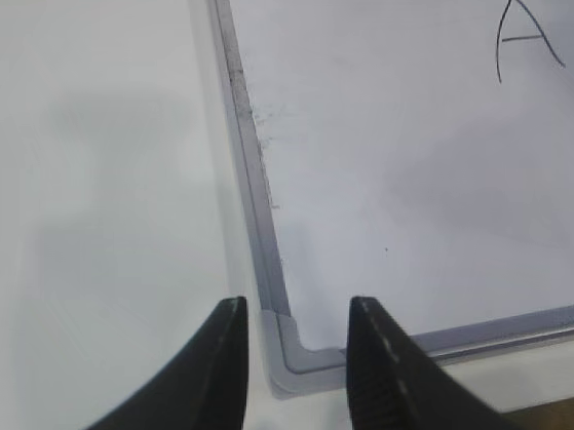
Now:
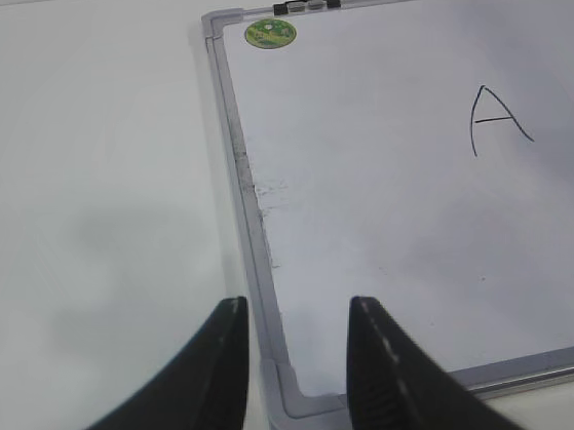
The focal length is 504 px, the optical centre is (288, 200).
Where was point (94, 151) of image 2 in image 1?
[67, 61]
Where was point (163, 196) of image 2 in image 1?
[149, 120]
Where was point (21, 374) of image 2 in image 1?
[3, 318]
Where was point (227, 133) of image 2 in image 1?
[220, 45]
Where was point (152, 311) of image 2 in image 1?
[142, 253]
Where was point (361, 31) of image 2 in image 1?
out of view
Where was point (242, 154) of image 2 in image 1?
[238, 72]
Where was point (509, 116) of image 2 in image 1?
[540, 34]
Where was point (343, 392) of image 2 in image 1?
[346, 346]
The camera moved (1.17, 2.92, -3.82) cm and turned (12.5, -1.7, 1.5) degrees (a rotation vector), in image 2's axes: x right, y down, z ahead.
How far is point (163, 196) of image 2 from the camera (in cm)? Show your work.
Same point in image 1: (149, 120)
Lens distortion: small
With the camera's turn undone = (149, 120) rotated by (-12.5, 1.7, -1.5) degrees = (166, 234)
Shift in y = 234 - 196 = 38 px
Pixels from centre = 234 - 200 = 34 px
Depth = (focal length · move down - pixels from centre · move ahead) / shift = (504 · 2.92 - 34 · (-3.82)) / 38 = (1471.68 - (-129.88)) / 38 = 1601.56 / 38 = 42.1 cm
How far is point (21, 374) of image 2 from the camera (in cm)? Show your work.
Same point in image 1: (3, 318)
Lens distortion: small
With the camera's turn undone = (3, 318) rotated by (-12.5, 1.7, -1.5) degrees = (5, 447)
Shift in y = 447 - 374 = 73 px
Pixels from centre = 447 - 200 = 247 px
Depth = (focal length · move down - pixels from centre · move ahead) / shift = (504 · 2.92 - 247 · (-3.82)) / 73 = (1471.68 - (-943.54)) / 73 = 2415.22 / 73 = 33.1 cm
